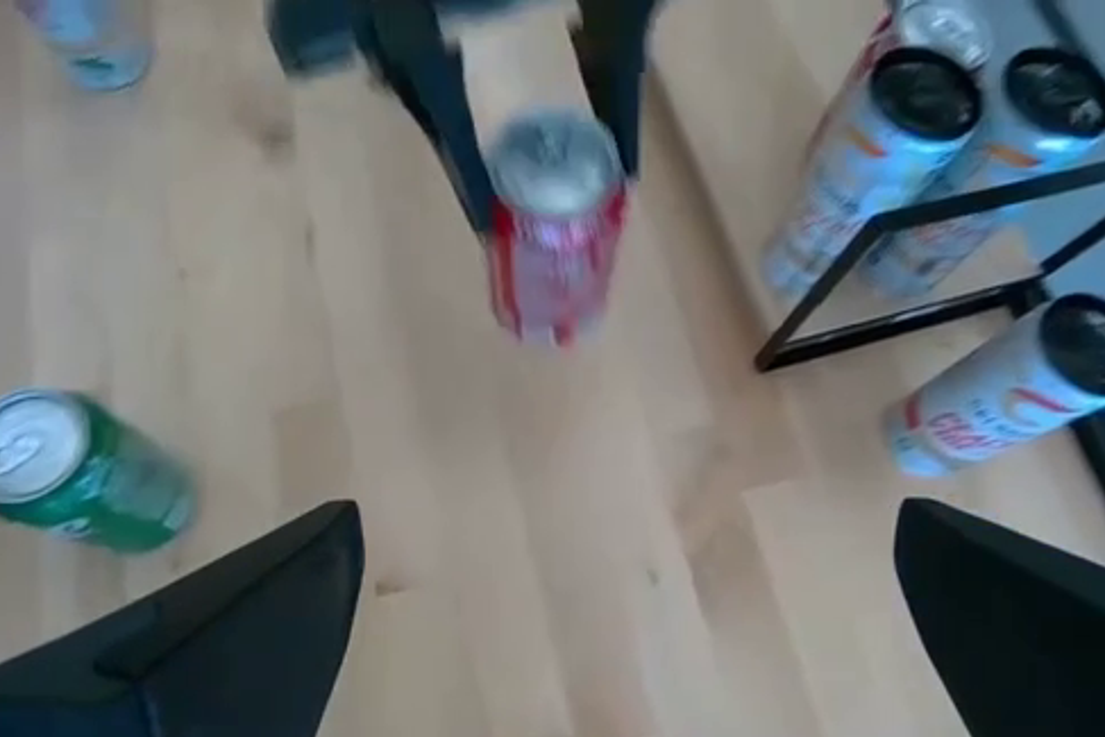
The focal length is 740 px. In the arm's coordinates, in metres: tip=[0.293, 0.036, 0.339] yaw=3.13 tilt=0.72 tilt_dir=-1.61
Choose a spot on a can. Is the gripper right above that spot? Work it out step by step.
Can: pixel (1060, 363)
Spot straight below the gripper: (568, 647)
Gap right in the image ~ 0.231 m
Gap up in the image ~ 0.122 m
Image right, in the arm's axes = (cos(yaw), sin(yaw)) = (cos(3.13), sin(3.13)) = (-1.000, 0.012)
Image up, in the arm's axes = (-sin(yaw), cos(yaw)) = (-0.012, -1.000)
Move = gap right * image right + gap up * image up = 0.231 * (-1.000, 0.012) + 0.122 * (-0.012, -1.000) = (-0.232, -0.119) m
Target = tip + move = (0.293, 0.036) + (-0.232, -0.119) = (0.061, -0.083) m
Distance to move = sqrt((-0.232)**2 + (-0.119)**2) = 0.261 m
Lined up (within 0.02 m)? 0.261 >= 0.02, so no
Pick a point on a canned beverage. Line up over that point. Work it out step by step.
Canned beverage: pixel (62, 468)
Spot straight below the gripper: (568, 647)
Gap right in the image ~ -0.231 m
Gap up in the image ~ 0.069 m
Image right, in the arm's axes = (cos(yaw), sin(yaw)) = (cos(3.13), sin(3.13)) = (-1.000, 0.012)
Image up, in the arm's axes = (-sin(yaw), cos(yaw)) = (-0.012, -1.000)
Move = gap right * image right + gap up * image up = -0.231 * (-1.000, 0.012) + 0.069 * (-0.012, -1.000) = (0.230, -0.072) m
Target = tip + move = (0.293, 0.036) + (0.230, -0.072) = (0.523, -0.036) m
Distance to move = sqrt(0.230**2 + (-0.072)**2) = 0.241 m
Lined up before the move (within 0.02 m)? 0.241 >= 0.02, so no
